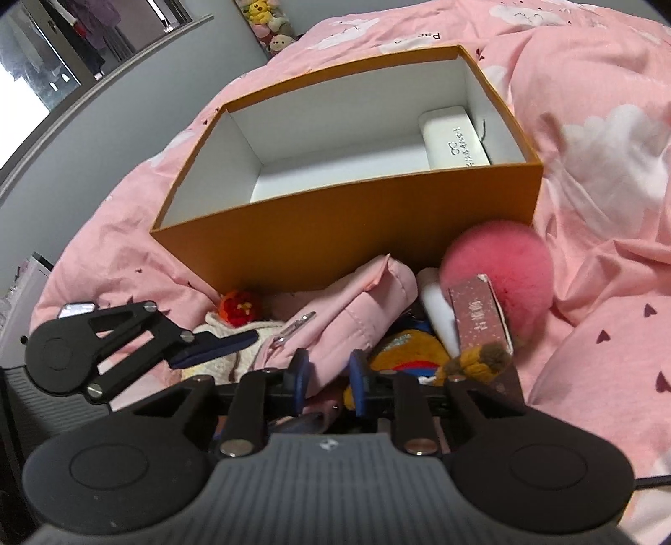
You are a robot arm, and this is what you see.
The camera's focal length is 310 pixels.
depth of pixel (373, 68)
0.283m, roughly.

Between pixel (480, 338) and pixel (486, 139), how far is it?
I'd say 0.217m.

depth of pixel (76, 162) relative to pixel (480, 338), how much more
Something like 0.851m.

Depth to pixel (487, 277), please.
Somewhere near 0.161m.

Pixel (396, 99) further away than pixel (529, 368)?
Yep.

